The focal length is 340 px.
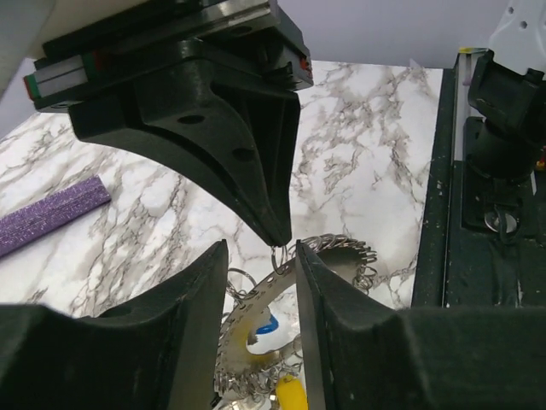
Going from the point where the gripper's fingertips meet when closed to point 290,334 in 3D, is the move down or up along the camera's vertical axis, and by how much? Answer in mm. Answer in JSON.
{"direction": "down", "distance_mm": 97}

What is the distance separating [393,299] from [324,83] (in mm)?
405

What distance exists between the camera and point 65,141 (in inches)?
22.09

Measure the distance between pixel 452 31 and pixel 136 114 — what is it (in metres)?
0.65

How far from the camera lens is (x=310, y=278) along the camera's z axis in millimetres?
102

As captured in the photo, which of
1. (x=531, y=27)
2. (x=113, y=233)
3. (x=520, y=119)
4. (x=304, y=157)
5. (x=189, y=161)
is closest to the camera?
(x=189, y=161)

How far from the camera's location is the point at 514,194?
0.37 metres

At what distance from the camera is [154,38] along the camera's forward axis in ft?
0.30

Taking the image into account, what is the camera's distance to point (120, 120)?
95 millimetres

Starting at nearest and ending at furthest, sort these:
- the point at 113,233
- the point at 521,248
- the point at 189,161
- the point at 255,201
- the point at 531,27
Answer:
the point at 189,161 < the point at 255,201 < the point at 531,27 < the point at 521,248 < the point at 113,233

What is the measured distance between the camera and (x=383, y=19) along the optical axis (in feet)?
1.94

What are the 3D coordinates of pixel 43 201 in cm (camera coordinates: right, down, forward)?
(-28.8, -1.0, 41.1)

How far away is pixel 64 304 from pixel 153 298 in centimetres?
34.2

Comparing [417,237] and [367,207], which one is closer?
[417,237]

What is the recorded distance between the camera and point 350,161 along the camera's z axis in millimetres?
447

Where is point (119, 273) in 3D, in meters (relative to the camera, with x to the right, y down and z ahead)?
(-0.174, 0.073, 0.373)

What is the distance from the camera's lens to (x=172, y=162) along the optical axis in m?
0.13

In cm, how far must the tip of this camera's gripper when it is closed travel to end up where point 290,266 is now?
4.8

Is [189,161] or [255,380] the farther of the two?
[255,380]

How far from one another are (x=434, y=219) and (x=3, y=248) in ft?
1.65

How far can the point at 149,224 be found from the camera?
416 millimetres

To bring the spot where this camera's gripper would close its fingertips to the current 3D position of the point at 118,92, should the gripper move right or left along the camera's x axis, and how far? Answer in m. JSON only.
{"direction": "left", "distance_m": 0.038}

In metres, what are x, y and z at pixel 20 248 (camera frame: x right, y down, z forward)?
(-0.317, 0.049, 0.411)

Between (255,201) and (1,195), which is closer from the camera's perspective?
(255,201)

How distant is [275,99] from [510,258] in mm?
311

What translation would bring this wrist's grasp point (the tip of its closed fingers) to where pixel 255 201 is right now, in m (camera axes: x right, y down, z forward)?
(-0.003, -0.022, 0.003)

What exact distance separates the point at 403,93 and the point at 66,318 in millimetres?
582
